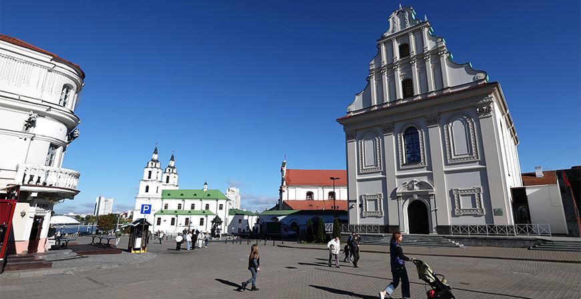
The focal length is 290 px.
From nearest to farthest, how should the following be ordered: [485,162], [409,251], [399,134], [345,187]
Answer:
[409,251]
[485,162]
[399,134]
[345,187]

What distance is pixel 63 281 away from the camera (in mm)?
10086

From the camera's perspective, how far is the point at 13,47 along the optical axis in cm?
1611

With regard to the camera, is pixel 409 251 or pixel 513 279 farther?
pixel 409 251

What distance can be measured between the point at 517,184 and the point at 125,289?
3700 cm

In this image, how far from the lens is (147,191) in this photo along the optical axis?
7475 cm

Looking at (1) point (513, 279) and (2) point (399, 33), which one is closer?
(1) point (513, 279)

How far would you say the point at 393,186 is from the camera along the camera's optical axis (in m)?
27.5

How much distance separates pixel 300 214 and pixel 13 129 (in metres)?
43.6

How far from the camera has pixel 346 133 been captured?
32031 millimetres

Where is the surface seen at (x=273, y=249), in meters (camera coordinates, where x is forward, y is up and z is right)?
(24.56, -8.59, -1.46)

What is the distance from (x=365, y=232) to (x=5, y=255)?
2531cm

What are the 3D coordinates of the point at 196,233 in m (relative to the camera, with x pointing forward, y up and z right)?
(26.47, -7.77, -8.76)

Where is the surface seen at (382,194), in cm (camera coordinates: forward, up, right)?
(2798, -442, 906)

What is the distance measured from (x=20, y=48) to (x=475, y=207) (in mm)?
33136

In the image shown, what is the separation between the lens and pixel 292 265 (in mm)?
14203

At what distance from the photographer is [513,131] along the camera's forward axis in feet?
119

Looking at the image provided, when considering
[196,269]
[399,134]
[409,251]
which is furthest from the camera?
[399,134]

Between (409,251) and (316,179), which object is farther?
(316,179)

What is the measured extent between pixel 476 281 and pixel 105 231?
240 ft

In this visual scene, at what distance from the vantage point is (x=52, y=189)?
15.2 meters

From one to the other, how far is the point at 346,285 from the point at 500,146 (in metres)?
21.6

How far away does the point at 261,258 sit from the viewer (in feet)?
57.8
